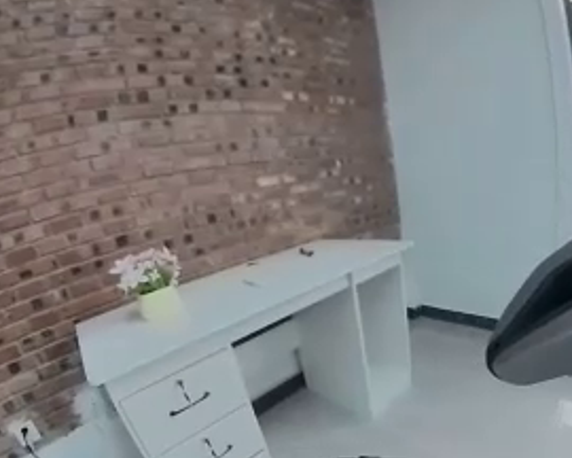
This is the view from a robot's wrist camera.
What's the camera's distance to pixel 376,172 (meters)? 2.05 m
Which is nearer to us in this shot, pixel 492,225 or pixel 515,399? pixel 515,399
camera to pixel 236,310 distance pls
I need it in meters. 0.89 m
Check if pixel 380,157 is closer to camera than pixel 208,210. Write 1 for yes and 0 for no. 0
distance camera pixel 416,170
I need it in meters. 2.02 m
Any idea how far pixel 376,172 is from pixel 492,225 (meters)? 0.81 m
